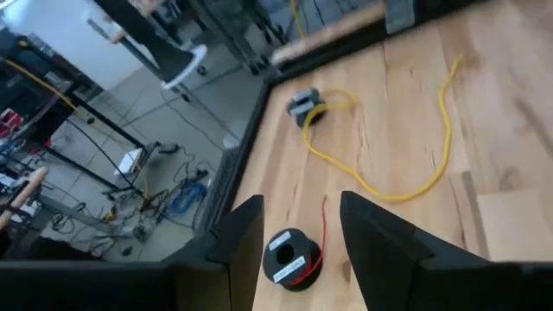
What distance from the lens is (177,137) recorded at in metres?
2.914

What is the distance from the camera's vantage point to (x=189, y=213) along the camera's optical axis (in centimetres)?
193.4

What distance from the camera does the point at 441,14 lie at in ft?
1.588

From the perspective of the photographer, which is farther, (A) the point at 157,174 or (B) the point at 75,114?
(A) the point at 157,174

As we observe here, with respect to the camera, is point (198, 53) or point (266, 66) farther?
point (266, 66)

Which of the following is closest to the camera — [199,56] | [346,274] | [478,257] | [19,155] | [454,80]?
[478,257]

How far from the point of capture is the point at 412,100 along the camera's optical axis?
1.350ft

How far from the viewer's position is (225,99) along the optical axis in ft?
9.172

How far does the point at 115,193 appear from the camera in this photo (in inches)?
107.36

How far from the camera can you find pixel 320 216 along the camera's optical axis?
38.1 cm

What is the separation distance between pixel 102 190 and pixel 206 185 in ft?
5.355

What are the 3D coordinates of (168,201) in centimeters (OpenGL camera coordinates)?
(-87.9, -34.4, -221.3)

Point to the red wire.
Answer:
[324,226]

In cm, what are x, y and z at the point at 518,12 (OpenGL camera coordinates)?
(34.4, 21.0, -39.9)

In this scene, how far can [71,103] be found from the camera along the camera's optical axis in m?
2.224

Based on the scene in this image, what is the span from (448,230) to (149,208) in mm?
2426

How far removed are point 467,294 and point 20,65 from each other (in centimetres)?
276.1

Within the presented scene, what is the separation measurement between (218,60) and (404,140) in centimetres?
375.1
